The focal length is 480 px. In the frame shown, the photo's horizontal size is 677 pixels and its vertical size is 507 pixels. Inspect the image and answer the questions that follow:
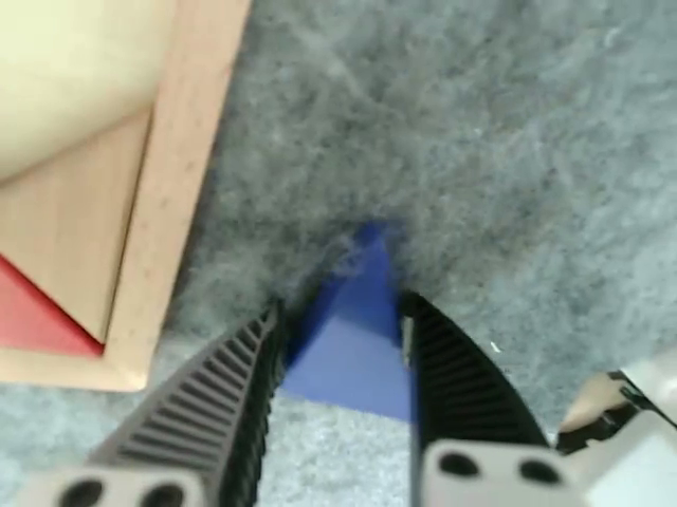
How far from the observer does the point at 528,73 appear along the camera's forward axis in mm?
98

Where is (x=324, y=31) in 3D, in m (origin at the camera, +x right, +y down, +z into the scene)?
(-0.001, -0.038, 0.085)

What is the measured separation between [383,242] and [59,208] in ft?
0.209

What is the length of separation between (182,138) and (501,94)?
6.4 centimetres

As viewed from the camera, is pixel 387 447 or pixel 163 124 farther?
pixel 387 447

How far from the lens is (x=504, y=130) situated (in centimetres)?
10.4

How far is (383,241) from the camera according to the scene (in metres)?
0.108

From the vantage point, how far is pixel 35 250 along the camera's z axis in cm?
8.4

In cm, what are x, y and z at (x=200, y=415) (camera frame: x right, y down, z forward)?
(-2.3, 3.0, 8.7)

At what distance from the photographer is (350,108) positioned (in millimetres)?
93

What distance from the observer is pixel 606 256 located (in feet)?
0.430

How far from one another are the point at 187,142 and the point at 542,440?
7.7 centimetres

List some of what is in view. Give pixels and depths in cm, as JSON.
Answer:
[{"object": "blue triangle", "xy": [353, 329], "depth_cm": 11.3}]

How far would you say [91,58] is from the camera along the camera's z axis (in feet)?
0.250

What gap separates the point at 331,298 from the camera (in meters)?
0.110

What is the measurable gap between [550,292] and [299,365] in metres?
0.072

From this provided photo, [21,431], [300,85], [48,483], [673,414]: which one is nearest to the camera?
[48,483]

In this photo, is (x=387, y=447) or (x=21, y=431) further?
(x=387, y=447)
